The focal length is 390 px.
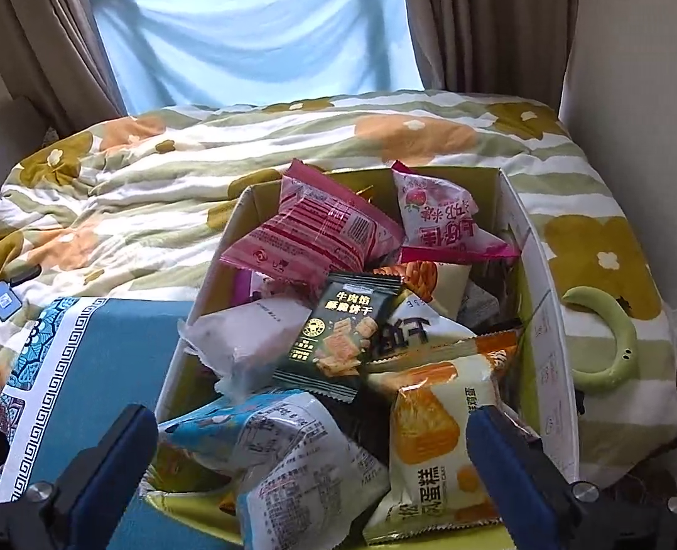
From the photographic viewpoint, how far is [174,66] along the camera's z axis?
50.84 inches

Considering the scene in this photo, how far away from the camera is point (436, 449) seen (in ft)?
0.545

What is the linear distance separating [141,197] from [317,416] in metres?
0.970

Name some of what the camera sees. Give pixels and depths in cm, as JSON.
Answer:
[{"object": "cardboard box", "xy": [546, 351], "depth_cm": 21.6}, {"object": "dark green cracker packet", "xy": [345, 331], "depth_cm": 22.0}]

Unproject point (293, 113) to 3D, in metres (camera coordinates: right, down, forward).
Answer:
(-0.124, -0.475, 1.055)

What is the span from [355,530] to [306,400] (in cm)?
7.9

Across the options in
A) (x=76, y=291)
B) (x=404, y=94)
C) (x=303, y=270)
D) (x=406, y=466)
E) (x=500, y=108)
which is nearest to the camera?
(x=406, y=466)

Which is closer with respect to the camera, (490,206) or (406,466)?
(406,466)

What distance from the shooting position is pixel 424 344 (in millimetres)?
220

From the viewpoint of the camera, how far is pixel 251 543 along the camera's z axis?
0.447 ft

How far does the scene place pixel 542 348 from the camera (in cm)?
22.3

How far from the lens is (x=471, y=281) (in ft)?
0.968

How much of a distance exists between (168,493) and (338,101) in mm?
1170

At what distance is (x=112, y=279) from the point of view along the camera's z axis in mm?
753

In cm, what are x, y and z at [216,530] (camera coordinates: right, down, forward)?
(-6.1, 13.1, 16.0)

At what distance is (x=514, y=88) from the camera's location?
1.164 metres

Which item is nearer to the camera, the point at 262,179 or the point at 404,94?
the point at 262,179

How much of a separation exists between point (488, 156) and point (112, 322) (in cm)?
82.7
